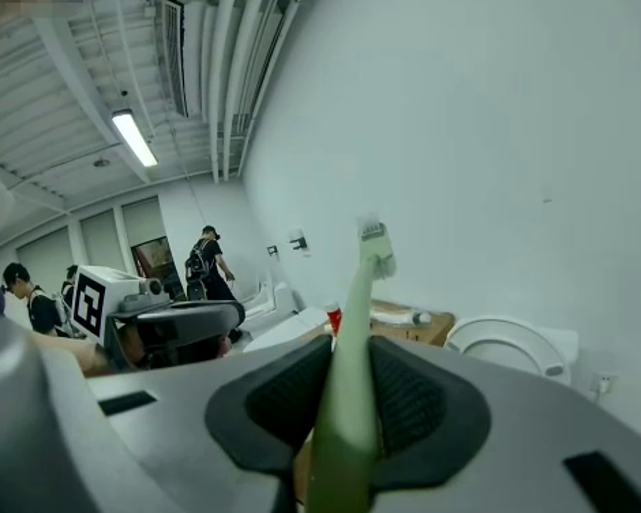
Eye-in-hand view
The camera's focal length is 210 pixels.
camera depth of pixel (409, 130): 61.2 cm
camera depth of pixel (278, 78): 128.0 cm
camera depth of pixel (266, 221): 263.0 cm
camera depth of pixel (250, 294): 333.0 cm
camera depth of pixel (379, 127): 72.2 cm
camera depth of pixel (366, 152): 84.1 cm
